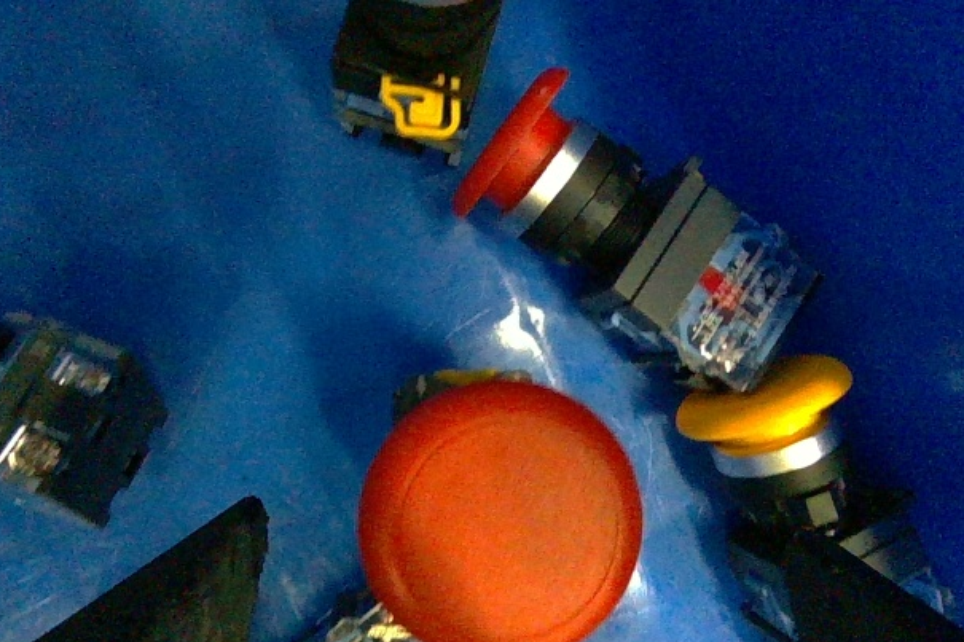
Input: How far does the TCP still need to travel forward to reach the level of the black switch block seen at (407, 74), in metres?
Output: 0.055
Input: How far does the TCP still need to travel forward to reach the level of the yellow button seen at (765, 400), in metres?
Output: 0.037
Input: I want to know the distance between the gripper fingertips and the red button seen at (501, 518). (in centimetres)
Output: 2.4
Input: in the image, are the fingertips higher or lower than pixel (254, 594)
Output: Higher
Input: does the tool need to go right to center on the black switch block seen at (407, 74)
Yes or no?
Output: No
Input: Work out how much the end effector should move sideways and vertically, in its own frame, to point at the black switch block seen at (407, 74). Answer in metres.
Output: left by 0.020, then up by 0.062
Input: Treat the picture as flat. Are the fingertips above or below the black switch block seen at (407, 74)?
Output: Below
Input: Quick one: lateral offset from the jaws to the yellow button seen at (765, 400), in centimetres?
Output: right by 5.3
